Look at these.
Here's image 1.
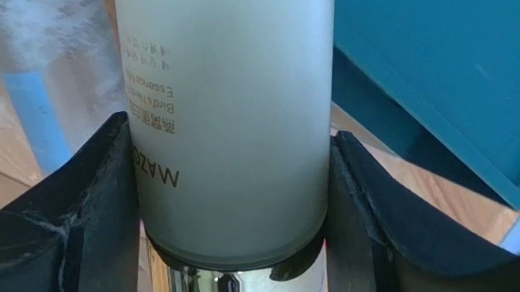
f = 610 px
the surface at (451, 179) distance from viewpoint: 334 millimetres
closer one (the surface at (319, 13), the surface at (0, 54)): The surface at (319, 13)
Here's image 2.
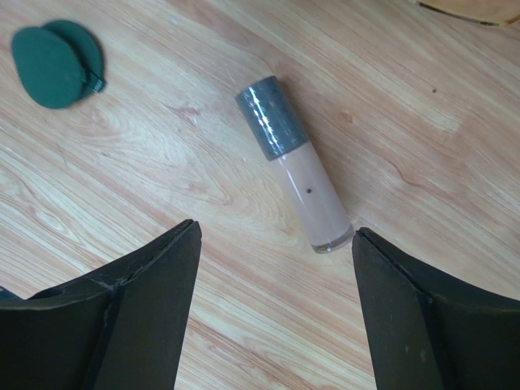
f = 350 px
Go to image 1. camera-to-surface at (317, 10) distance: 107 millimetres
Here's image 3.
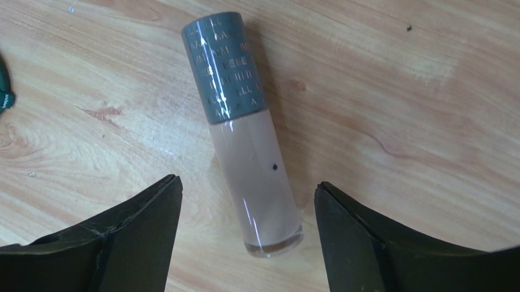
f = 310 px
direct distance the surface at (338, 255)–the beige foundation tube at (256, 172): 52 millimetres
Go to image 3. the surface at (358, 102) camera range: 162 millimetres
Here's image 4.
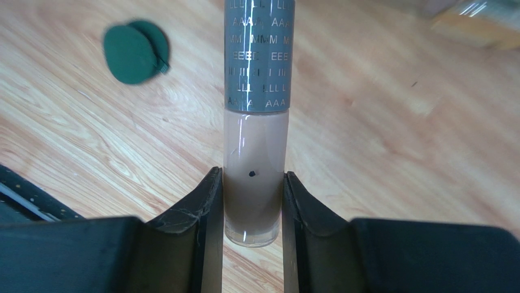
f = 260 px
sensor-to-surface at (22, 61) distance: 254 millimetres
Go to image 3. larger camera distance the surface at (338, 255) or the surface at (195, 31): The surface at (195, 31)
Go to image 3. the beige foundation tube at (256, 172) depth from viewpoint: 146 millimetres
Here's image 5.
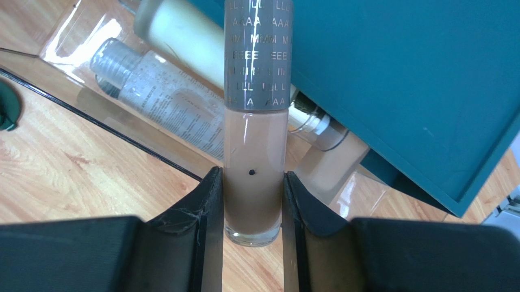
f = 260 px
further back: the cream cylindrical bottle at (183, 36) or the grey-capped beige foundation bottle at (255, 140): The cream cylindrical bottle
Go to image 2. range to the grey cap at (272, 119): 213 millimetres
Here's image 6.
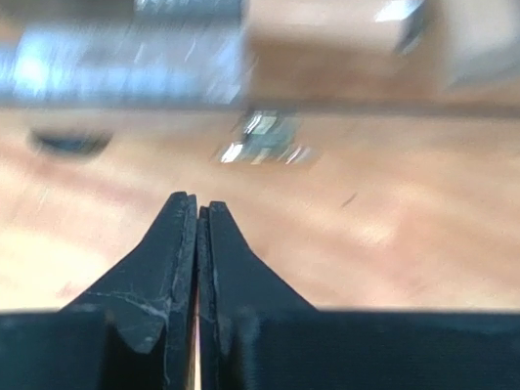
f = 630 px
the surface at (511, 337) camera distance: 36 millimetres
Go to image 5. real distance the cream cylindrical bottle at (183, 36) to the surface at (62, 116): 183 millimetres
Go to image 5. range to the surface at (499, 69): 196 millimetres
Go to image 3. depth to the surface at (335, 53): 158 millimetres
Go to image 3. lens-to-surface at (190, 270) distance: 190 millimetres
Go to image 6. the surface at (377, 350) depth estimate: 35 millimetres
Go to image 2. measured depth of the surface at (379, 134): 234 millimetres
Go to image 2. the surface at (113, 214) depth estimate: 269 millimetres
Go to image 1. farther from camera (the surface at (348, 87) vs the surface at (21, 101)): The surface at (348, 87)
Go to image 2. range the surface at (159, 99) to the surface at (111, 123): 40 millimetres
